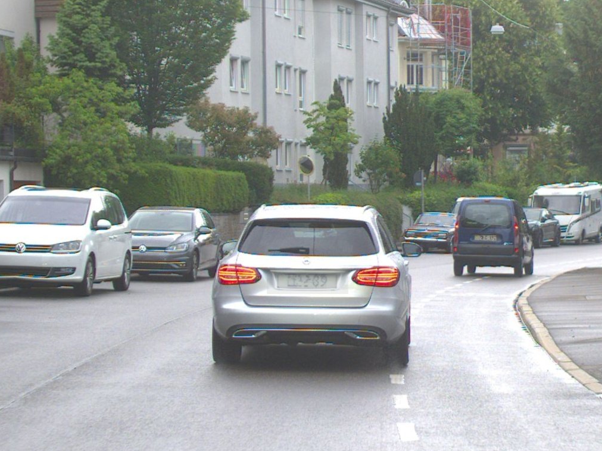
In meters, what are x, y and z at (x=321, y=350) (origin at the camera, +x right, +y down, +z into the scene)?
(0.17, 1.05, 17.20)

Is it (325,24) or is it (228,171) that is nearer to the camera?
(228,171)

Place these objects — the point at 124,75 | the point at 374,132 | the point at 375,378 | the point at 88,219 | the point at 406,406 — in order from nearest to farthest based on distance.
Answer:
the point at 406,406 < the point at 375,378 < the point at 88,219 < the point at 124,75 < the point at 374,132

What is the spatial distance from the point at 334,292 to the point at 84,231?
47.2 feet

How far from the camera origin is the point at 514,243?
46.4m

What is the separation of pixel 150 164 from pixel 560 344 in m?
33.8

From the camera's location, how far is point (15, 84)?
168ft

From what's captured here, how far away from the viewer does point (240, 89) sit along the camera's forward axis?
7031cm

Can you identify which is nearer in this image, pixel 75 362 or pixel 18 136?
pixel 75 362

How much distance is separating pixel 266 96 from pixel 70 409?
194 feet

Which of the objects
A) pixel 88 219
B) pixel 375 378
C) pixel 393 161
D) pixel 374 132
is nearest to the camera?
pixel 375 378

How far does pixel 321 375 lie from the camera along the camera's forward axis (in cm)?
1682

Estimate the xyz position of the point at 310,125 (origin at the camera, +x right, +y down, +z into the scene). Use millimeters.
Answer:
(363, -3722, 76623)

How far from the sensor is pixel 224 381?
16066mm

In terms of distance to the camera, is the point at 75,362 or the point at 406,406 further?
the point at 75,362

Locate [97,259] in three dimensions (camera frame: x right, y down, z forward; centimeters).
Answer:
(-307, 51, 3110)

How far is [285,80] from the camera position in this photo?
73788mm

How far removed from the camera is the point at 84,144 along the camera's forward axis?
5123 cm

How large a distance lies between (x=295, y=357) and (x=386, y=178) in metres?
60.9

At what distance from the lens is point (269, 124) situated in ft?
213

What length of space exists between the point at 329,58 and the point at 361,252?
2480 inches

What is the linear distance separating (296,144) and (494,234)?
96.2 ft

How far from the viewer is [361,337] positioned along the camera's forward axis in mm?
17141
